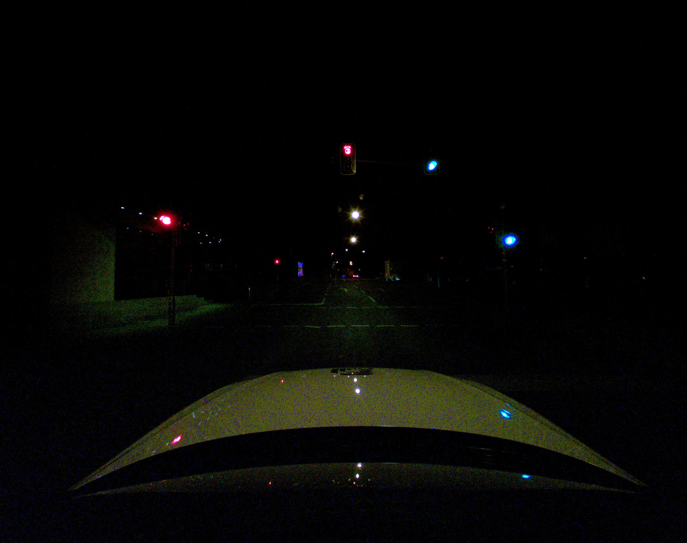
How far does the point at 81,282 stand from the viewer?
6454 mm

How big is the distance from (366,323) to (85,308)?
7.36 metres

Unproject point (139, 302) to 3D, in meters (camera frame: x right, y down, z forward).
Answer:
(-6.64, 1.02, 8.18)

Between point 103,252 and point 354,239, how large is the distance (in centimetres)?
4327

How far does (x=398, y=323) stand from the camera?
24.8 ft

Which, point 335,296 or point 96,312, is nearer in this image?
point 96,312

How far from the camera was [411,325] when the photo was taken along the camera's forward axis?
23.9 feet

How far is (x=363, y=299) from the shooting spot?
1463cm

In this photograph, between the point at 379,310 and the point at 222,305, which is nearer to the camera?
the point at 379,310

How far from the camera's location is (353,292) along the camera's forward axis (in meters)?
20.0

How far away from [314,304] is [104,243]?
7793 millimetres

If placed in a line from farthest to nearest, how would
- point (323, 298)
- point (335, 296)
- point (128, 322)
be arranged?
1. point (335, 296)
2. point (323, 298)
3. point (128, 322)

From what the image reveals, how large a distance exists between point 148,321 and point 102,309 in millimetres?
1245

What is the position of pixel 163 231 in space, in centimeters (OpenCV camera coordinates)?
(-572, -119, 795)

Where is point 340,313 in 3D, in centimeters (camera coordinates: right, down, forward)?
(-29, 160, 959)

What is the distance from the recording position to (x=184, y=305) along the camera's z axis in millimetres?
10316

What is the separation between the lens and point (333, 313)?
9.61 metres

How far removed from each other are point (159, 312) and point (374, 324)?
7527 millimetres

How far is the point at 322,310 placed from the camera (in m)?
10.4

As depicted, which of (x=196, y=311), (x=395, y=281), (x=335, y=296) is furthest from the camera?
(x=395, y=281)

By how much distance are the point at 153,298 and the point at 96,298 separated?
200 cm

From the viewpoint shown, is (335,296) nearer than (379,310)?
No

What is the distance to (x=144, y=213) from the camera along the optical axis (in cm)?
710
